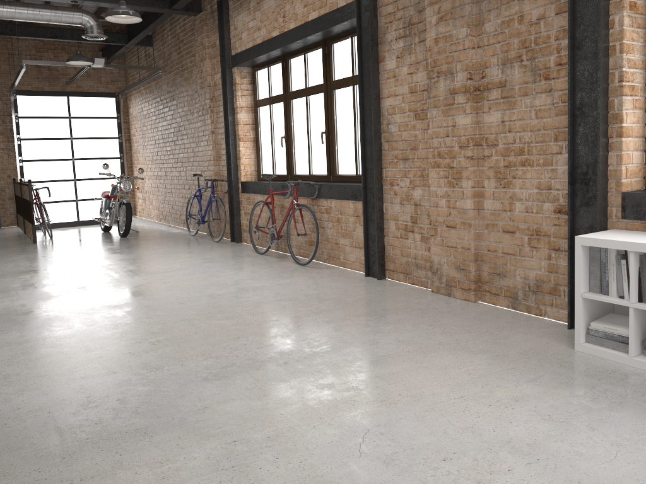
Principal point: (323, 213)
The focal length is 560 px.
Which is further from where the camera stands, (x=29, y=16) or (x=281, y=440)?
(x=29, y=16)

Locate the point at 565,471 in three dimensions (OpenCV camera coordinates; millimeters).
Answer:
(900, 956, 2074)

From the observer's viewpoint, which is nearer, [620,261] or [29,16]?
[620,261]

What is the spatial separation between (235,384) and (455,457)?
128 cm

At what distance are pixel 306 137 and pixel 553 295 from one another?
3931 mm

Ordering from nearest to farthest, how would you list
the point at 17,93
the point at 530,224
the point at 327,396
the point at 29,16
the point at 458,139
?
the point at 327,396, the point at 530,224, the point at 458,139, the point at 29,16, the point at 17,93

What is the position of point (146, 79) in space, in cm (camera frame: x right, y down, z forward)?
(-354, -269, 1121)

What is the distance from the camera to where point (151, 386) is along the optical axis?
9.98 ft

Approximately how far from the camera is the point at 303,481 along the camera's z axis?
2.08 m

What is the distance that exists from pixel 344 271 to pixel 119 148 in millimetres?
9294

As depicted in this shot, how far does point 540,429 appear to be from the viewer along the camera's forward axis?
2393 mm

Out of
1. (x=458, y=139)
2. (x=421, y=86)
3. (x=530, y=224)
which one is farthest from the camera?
(x=421, y=86)

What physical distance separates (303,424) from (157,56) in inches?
392

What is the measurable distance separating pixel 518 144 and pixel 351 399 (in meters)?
2.29

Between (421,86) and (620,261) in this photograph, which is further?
(421,86)

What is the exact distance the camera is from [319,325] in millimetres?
4022

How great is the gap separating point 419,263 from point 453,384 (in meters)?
2.18

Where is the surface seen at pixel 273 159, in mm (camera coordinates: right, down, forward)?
(-694, -766, 7830)

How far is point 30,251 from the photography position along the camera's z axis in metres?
8.33

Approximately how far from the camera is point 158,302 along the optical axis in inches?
192

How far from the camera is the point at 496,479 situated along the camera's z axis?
2.04 metres

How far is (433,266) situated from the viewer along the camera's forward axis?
4.80m

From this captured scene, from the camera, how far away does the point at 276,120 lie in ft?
25.2
